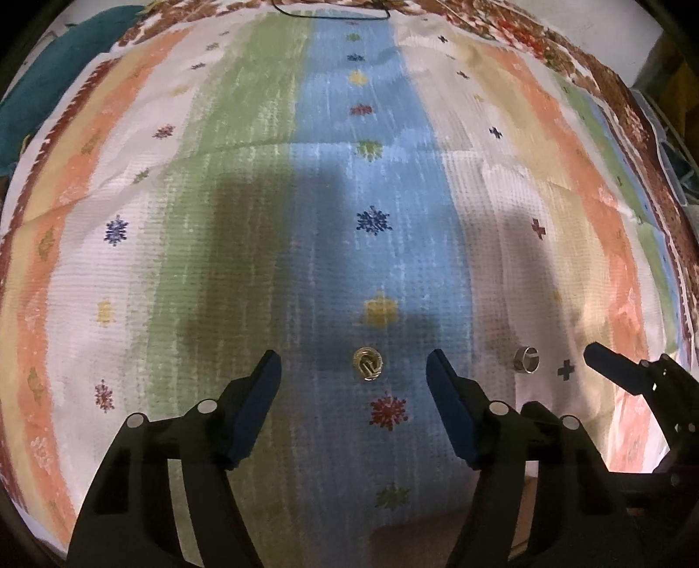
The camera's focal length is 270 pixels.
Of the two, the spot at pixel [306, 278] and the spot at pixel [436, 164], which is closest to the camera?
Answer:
spot at pixel [306, 278]
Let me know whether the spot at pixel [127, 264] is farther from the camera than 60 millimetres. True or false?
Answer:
True
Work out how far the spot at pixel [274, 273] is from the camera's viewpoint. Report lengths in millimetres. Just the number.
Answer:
150
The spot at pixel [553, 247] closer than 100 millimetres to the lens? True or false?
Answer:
False
